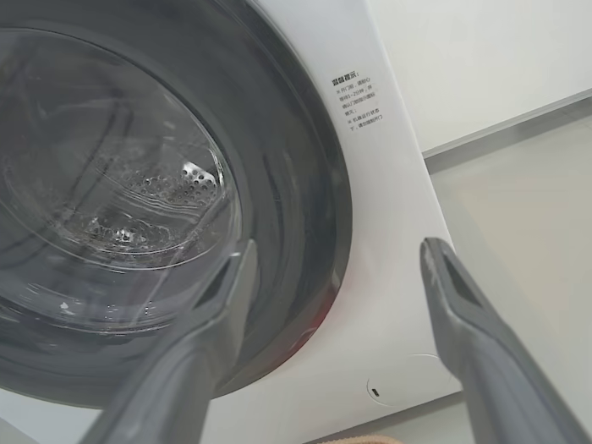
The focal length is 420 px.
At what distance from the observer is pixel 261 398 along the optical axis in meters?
0.54

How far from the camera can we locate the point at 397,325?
0.48 m

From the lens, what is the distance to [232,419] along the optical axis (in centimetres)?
56.1

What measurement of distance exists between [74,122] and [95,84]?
0.163 feet

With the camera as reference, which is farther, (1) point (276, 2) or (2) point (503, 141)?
(2) point (503, 141)

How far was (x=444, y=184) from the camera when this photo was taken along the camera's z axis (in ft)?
3.43

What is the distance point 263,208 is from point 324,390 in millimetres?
286

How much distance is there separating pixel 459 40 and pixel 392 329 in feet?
2.28

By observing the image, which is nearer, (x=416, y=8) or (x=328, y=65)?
(x=328, y=65)

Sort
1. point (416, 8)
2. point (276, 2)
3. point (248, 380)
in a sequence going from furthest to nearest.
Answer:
1. point (416, 8)
2. point (248, 380)
3. point (276, 2)

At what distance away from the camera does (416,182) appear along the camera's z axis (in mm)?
391

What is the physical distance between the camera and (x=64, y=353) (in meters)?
0.48

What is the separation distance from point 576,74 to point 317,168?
0.88 m

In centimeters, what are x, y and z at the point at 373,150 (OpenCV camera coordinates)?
(7.0, -6.5, 37.4)

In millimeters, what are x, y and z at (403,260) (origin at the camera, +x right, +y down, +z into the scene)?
(116, 41, 436)

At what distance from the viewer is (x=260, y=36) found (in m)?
0.31

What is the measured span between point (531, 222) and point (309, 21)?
66.1 cm

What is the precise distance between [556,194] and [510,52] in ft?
1.10

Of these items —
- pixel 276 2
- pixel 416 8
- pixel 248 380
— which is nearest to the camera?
pixel 276 2

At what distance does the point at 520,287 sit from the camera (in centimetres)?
66.3

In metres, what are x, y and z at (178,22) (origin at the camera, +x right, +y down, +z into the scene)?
(-0.081, -0.141, 0.311)

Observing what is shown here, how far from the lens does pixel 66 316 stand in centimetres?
48.0
